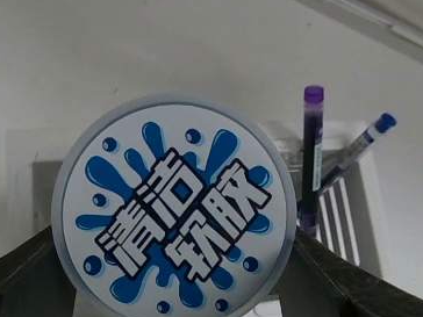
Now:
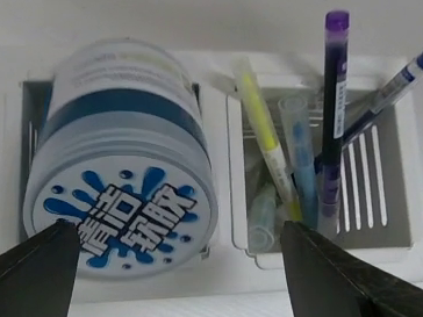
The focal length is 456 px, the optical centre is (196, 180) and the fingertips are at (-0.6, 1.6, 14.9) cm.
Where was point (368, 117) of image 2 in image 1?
[337, 172]
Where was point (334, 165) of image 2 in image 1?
[311, 214]
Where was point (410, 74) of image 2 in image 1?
[370, 137]
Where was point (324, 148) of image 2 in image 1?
[304, 199]
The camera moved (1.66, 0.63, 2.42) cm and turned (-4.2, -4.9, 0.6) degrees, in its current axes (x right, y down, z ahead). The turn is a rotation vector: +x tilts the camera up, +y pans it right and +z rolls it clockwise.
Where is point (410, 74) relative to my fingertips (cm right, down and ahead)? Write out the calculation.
Same point in image 1: (370, 137)
Lens distortion: small
Corrected for the turn = (370, 137) rotated by (4.2, 4.9, -0.6) degrees = (418, 99)
Disparity in y = 99 − 74 = 25 px
Pixels from centre = 99 − 180 = -81 px
Depth = (focal length × move down − pixels from centre × move ahead) ÷ disparity = (456 × 0.63 − (-81) × 2.42) ÷ 25 = (287.28 − (-196.02)) ÷ 25 = 483.3 ÷ 25 = 19.3 cm
Right of the camera = (x − centre x) × depth ÷ focal length = (410 − 196) × 19.3 ÷ 456 = 9.1 cm
Down from the camera = (y − centre y) × depth ÷ focal length = (74 − 180) × 19.3 ÷ 456 = -4.5 cm
From the fingertips = (right, down, depth) − fingertips = (9.1, -4.5, 19.3) − (-0.6, 1.6, 14.9) = (9.7, -6.1, 4.4) cm
Is that point where the fingertips would close? no
